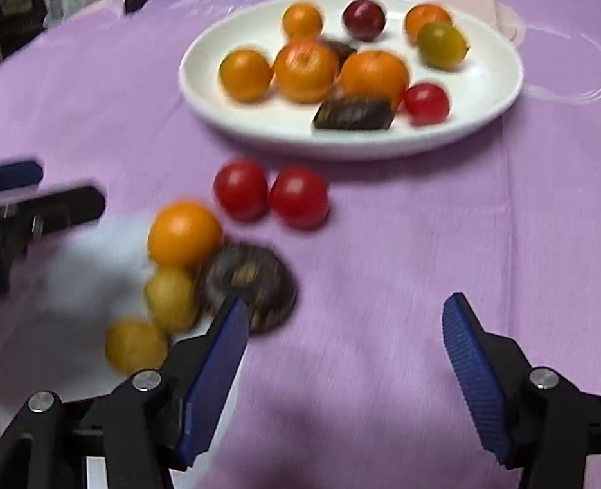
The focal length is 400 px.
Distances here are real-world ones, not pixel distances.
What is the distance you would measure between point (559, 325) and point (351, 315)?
0.312ft

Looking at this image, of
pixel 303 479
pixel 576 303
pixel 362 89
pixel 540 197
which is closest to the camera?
pixel 303 479

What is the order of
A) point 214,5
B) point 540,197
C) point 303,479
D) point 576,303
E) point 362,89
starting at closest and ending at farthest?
1. point 303,479
2. point 576,303
3. point 540,197
4. point 362,89
5. point 214,5

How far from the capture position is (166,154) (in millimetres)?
249

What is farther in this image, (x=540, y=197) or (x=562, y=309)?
(x=540, y=197)

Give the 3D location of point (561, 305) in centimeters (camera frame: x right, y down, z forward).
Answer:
(11.8, 3.1, 15.2)

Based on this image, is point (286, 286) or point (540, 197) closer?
point (286, 286)

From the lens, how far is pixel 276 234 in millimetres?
202

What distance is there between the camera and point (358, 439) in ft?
0.45

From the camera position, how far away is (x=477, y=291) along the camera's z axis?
0.547 ft

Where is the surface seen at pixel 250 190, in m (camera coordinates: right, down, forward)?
(-0.025, -0.026, 0.195)

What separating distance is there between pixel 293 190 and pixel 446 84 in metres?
0.16

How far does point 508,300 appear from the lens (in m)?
0.16

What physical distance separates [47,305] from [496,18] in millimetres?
448

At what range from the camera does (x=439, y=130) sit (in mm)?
185

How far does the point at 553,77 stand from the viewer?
254 mm

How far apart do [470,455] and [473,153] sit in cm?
17.3

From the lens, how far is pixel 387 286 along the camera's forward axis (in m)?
0.18

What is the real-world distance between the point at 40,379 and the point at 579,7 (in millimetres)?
624

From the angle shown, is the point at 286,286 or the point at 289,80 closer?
the point at 286,286

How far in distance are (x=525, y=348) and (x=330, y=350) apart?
0.08 meters

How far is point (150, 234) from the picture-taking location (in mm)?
178

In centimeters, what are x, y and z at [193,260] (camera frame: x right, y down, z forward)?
(-4.8, 0.8, 17.4)
